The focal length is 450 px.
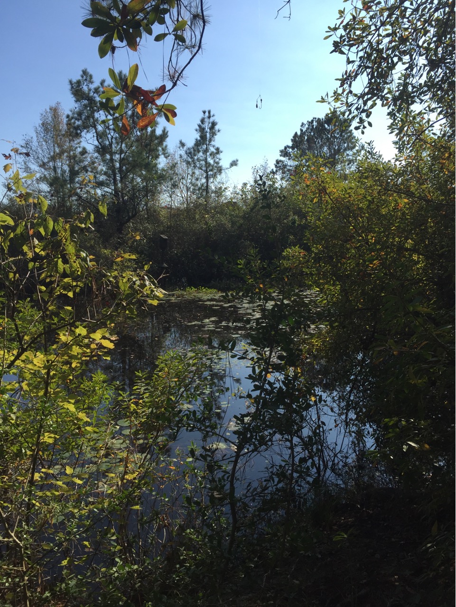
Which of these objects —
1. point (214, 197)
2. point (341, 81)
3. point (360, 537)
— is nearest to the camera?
point (360, 537)

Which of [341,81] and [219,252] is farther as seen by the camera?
[219,252]

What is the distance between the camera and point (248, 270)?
253 cm

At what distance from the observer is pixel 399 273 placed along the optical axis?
8.19 ft

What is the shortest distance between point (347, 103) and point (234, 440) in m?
3.09

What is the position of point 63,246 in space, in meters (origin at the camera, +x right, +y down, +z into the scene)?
(-0.74, -0.25, 2.03)

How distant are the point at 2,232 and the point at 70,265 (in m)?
0.40

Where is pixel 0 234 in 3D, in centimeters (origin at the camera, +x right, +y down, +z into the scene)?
(-113, -35, 225)

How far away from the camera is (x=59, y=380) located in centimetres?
228

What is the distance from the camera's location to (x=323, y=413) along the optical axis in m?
4.46

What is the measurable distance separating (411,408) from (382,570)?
92cm

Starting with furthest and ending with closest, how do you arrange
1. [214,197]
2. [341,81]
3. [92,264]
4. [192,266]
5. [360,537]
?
1. [214,197]
2. [192,266]
3. [341,81]
4. [360,537]
5. [92,264]

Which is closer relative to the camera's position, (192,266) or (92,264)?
(92,264)

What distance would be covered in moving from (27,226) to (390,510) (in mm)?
2850

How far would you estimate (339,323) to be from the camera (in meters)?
3.24

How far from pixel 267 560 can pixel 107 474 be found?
3.27 feet

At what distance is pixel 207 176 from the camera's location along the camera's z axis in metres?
25.2

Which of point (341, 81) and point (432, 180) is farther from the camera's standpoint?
point (341, 81)

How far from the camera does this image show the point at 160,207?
2108cm

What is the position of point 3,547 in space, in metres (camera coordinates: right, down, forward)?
(-1.44, 1.57, 2.92)

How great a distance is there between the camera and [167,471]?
3385mm

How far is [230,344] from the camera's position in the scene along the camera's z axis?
7.89 ft

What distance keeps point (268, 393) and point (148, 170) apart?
1875 cm
